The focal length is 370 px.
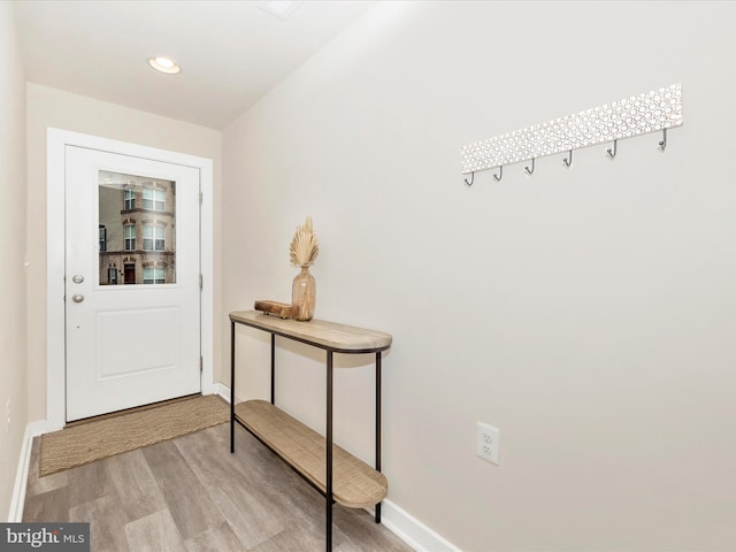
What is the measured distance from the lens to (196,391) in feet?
10.5

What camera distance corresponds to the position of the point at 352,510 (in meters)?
1.76

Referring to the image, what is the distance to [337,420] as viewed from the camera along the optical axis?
194 centimetres

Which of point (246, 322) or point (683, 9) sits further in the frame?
point (246, 322)

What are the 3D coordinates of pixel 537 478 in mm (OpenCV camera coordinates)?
(543, 649, 1171)

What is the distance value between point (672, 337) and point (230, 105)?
2926mm

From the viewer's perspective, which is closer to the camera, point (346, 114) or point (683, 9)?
point (683, 9)

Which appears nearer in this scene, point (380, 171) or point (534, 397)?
point (534, 397)

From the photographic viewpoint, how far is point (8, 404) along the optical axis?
159cm

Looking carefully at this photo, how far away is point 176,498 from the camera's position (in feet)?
5.99

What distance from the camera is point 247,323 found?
6.56 feet

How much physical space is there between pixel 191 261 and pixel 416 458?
8.27 feet

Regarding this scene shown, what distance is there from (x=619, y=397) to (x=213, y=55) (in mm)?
2490

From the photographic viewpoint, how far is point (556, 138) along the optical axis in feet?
3.60

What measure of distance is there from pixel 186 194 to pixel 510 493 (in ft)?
10.2

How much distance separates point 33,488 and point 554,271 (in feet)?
8.80

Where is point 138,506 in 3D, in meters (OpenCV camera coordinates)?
(-1.11, 1.12, 1.77)

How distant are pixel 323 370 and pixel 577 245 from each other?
1.42m

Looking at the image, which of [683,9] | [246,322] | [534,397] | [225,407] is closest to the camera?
[683,9]

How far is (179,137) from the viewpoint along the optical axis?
3.07 m

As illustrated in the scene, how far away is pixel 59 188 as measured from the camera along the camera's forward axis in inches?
101

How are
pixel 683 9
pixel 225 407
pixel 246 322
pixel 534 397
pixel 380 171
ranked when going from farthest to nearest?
pixel 225 407, pixel 246 322, pixel 380 171, pixel 534 397, pixel 683 9

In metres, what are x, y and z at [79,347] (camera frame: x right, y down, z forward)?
(-2.10, 0.53, 2.67)
